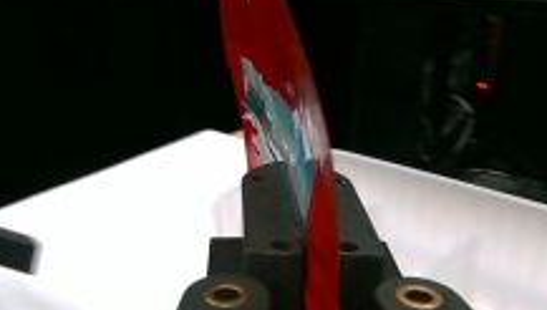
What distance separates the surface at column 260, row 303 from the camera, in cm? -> 6.9 cm
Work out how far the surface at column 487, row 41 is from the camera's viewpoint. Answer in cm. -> 192.3 cm
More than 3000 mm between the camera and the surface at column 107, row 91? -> no
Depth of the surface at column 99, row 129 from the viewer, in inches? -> 54.0 in
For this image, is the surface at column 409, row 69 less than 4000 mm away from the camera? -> yes
